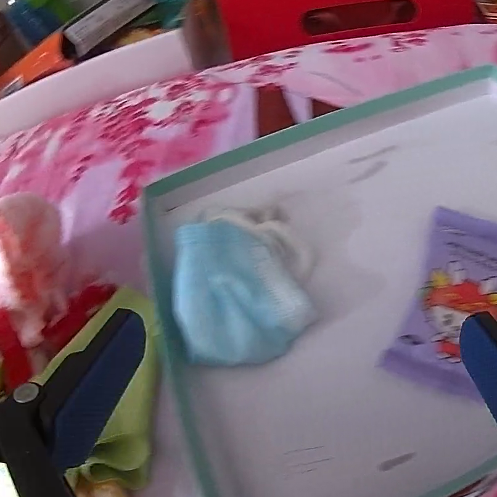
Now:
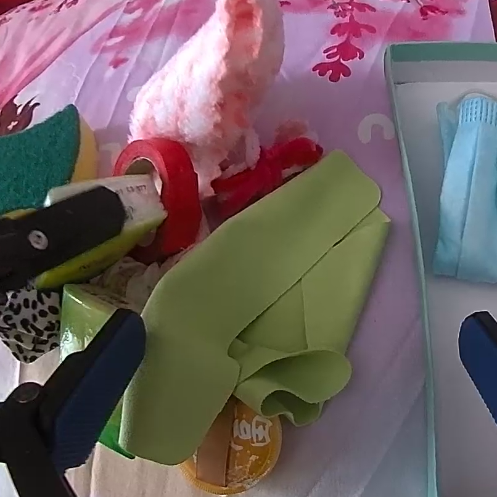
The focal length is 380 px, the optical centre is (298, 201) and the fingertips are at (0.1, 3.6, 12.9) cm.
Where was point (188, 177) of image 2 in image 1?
[12, 335]
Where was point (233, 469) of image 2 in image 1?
out of view
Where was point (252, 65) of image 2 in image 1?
[22, 256]
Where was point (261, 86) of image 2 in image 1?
[48, 258]
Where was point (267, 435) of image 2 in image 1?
[113, 496]
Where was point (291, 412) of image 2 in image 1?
[121, 478]
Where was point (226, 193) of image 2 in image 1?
[54, 336]
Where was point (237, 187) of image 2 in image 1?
[61, 330]
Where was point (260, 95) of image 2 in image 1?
[54, 263]
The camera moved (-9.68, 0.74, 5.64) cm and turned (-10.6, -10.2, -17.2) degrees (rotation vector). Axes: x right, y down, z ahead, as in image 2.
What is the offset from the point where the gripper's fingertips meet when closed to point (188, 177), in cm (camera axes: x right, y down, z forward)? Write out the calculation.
Same point in image 1: (12, 335)
Lens distortion: too large to triangulate
Depth by eye ≈ 14.8 cm
Right of the camera = (x - centre x) × depth / focal length = (188 - 298) × 14.8 / 380 = -4.3 cm
Down from the camera = (y - centre y) × depth / focal length = (177 - 201) × 14.8 / 380 = -0.9 cm
From the fingertips = (right, down, depth) - fingertips = (-4.3, -0.9, 14.8) - (0.1, 3.6, 12.9) = (-4.4, -4.5, 1.9) cm
Is that point where the fingertips would close? no
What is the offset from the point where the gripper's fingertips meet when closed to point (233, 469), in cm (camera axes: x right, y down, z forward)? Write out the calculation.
Same point in image 1: out of view, so can't triangulate
Depth by eye ≈ 11.7 cm
Right of the camera ≈ -2.5 cm
Down from the camera ≈ 10.2 cm
From the fingertips = (right, down, depth) - fingertips = (-2.5, 10.2, 11.7) - (0.1, 3.6, 12.9) = (-2.6, 6.6, -1.2) cm
Is that point where the fingertips would close? no
